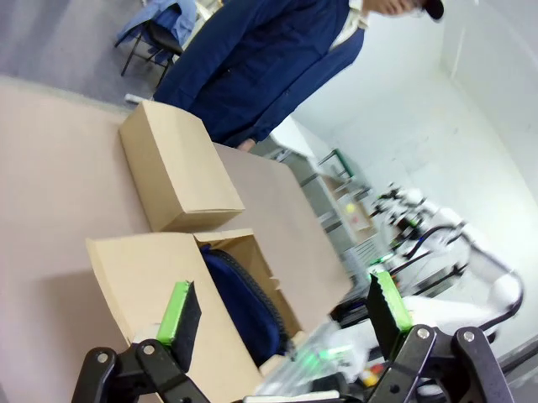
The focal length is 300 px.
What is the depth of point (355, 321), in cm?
233.6
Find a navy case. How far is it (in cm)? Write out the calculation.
Pixel: (245, 303)
Edges: (222, 250), (274, 355)
Span in pixels = √((274 − 222)² + (355 − 250)²) = 117 px
Real span ≈ 19.1 cm
Distance = focal length × real span ÷ span in pixels = 300 × 19.1 ÷ 117 = 49.0 cm
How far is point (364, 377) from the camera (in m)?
0.978
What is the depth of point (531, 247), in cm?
245.7
